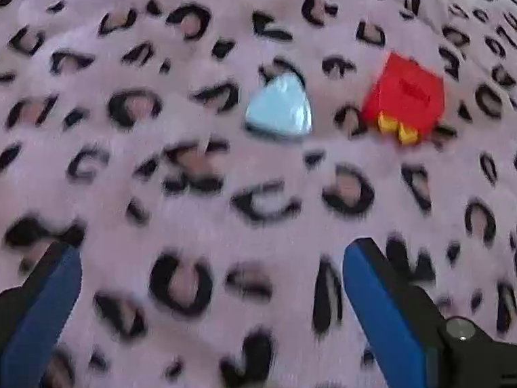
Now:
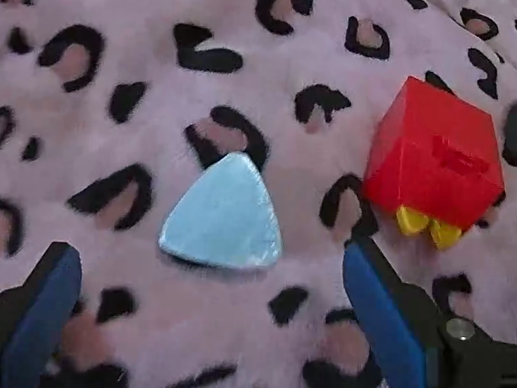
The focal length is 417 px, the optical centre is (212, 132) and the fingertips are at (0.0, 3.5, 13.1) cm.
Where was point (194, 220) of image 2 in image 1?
[263, 106]
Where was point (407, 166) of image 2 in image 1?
[384, 92]
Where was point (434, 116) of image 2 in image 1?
[402, 71]
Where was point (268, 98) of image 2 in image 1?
[307, 58]
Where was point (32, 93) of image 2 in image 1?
[164, 38]
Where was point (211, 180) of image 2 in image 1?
[274, 87]
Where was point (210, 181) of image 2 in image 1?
[273, 88]
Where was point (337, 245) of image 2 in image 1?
[343, 135]
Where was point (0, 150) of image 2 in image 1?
[145, 65]
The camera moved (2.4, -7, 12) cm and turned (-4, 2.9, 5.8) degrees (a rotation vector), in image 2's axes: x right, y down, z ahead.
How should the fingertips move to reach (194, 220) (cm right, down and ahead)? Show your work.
Same point in image 1: (263, 106)
Lens distortion: small
With the camera's turn undone = (263, 106) rotated by (4, -2.9, -5.8) degrees = (238, 73)
Parallax in y = 73 - 220 = -147 px
Pixels from centre = 73 - 132 = -59 px
Depth = (focal length · move down - pixels from centre · move ahead) / parallax = (417 · (-7) - (-59) · 12) / (-147) = (-2919 - (-708)) / (-147) = -2211 / (-147) = 15.0 cm
Right of the camera = (x - centre x) · depth / focal length = (194 - 212) · 15.0 / 417 = -0.6 cm
Down from the camera = (y - centre y) · depth / focal length = (220 - 132) · 15.0 / 417 = 3.2 cm
Offset = (right, down, depth) - fingertips = (-0.6, 3.2, 15.0) - (0.0, 3.5, 13.1) = (-0.6, -0.3, 1.9) cm
Between the fingers? no
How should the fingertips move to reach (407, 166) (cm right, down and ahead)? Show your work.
Same point in image 1: (384, 92)
Lens distortion: too large to triangulate
Depth ≈ 14.5 cm
Right of the camera ≈ 7.4 cm
Down from the camera ≈ 1.3 cm
Offset = (right, down, depth) - fingertips = (7.4, 1.3, 14.5) - (0.0, 3.5, 13.1) = (7.4, -2.2, 1.4) cm
Between the fingers? no
